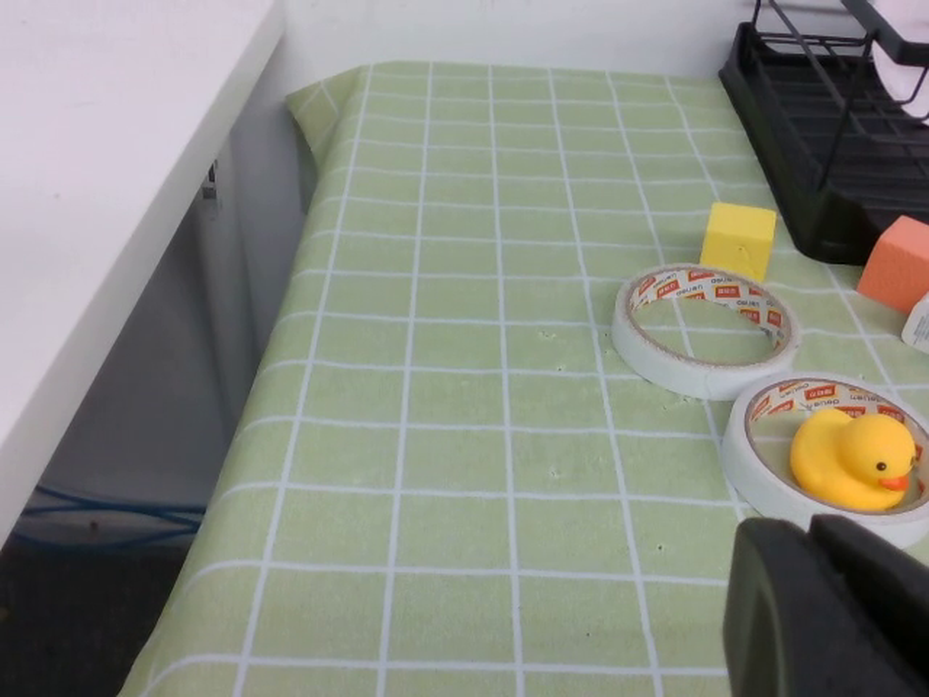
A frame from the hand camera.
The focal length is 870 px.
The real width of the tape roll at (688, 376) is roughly 3.5 in.
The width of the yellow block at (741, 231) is 1.3 in.
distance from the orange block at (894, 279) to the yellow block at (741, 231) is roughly 3.5 in
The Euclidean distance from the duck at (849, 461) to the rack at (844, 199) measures 8.1 in.
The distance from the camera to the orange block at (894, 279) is 18.9 in.
